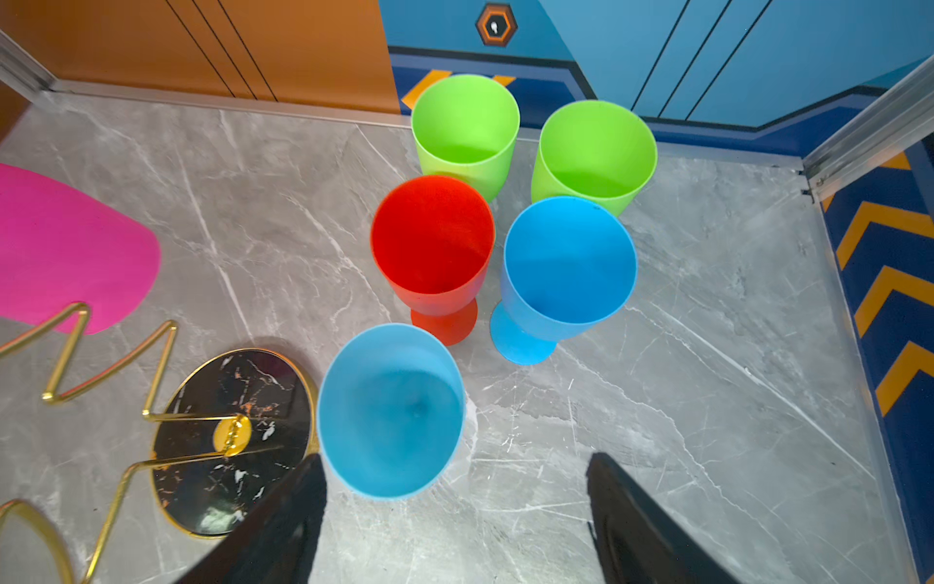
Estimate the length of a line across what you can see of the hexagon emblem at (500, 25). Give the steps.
Real size ≈ 4.6 cm
Edge pixels: (476, 25), (517, 25)
Apparent size = 517 - 476 = 41 px
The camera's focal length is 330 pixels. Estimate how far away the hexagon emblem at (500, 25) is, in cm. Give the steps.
Depth = focal length × real size / apparent size = 330 × 4.6 / 41 = 37.0 cm
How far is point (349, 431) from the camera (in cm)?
19.8
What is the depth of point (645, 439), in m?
0.318
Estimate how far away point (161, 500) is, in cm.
29.6
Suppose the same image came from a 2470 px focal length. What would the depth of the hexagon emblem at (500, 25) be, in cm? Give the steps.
Depth = focal length × real size / apparent size = 2470 × 4.6 / 41 = 277.1 cm
